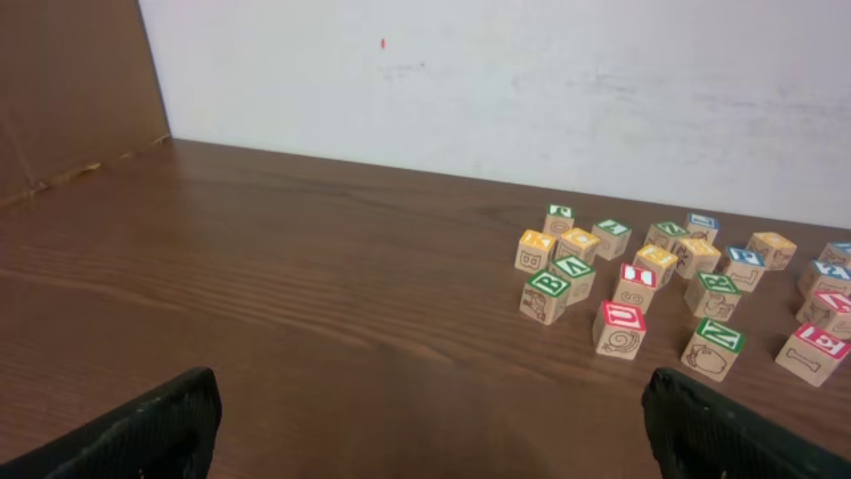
Operator: How far is the cube at pixel 618,331 from where the picture was taken? Answer in a sentence.
Robot: It's about 12.7 inches away.
Operator: How far is the block at pixel 814,351 from where the picture was taken? Answer in a sentence.
Robot: It's about 12.5 inches away.
Operator: Is the cube at pixel 618,331 positioned to the left or right of the gripper in this frame? Tell me briefly.
Robot: Going by the photo, right.
Operator: Please say if the block at pixel 814,351 is on the left or right of the tool. Tell me briefly.
Robot: Right!
